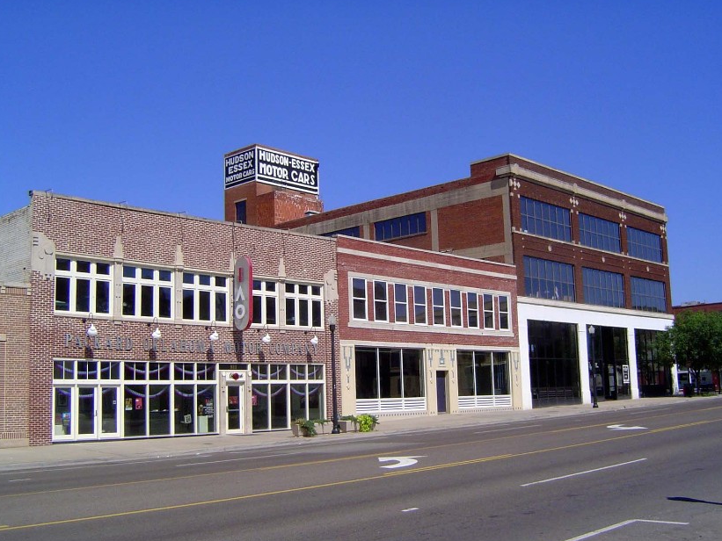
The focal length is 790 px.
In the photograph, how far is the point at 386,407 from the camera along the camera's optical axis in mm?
40691

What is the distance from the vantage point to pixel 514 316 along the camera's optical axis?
4983 cm

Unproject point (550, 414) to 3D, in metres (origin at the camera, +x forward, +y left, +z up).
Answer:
(43.92, -10.49, -7.97)

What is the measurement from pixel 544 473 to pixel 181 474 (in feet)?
26.5

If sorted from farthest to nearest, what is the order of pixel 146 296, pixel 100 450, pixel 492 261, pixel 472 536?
pixel 492 261 → pixel 146 296 → pixel 100 450 → pixel 472 536

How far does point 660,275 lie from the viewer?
68.1 metres

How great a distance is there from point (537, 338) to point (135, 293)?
2935 cm

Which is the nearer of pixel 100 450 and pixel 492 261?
pixel 100 450

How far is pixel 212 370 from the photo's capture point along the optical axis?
32905 mm

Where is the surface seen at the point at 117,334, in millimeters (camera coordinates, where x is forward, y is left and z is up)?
(29828, 9198, -2408)

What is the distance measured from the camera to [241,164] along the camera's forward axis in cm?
7239

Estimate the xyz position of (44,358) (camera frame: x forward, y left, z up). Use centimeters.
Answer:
(2776, 1113, -311)

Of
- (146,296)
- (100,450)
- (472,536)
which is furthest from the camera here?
(146,296)

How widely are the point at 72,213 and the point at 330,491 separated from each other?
61.7 feet

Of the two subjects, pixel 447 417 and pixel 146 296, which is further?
pixel 447 417

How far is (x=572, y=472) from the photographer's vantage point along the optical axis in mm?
16317

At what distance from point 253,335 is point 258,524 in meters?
23.7

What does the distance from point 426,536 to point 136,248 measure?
75.9 feet

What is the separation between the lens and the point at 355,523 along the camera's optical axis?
434 inches

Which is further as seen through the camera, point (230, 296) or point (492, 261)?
point (492, 261)

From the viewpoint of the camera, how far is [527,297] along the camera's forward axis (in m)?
50.8

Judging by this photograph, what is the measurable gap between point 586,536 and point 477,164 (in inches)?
1717

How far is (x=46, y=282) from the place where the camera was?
92.0ft
